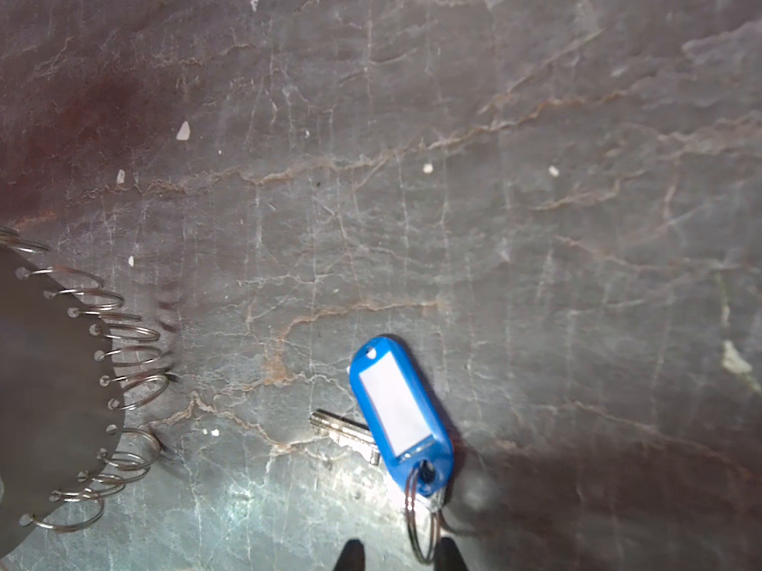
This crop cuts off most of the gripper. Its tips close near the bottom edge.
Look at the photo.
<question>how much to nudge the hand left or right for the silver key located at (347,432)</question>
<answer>Left by 0.017 metres</answer>
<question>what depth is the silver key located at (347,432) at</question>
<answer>0.135 metres</answer>
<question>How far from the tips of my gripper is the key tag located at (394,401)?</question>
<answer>0.043 metres</answer>
